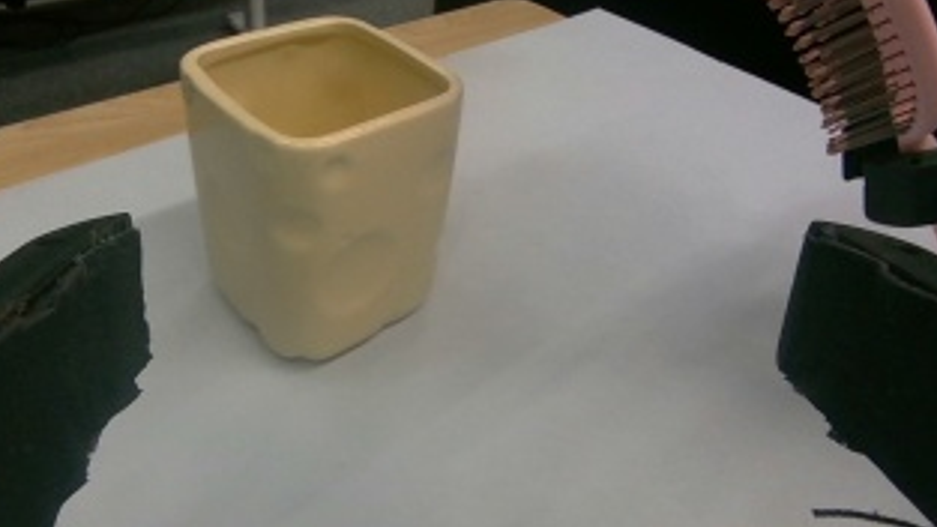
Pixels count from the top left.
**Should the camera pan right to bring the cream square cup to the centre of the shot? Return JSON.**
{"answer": "no"}

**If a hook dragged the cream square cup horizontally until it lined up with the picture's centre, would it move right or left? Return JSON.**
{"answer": "right"}

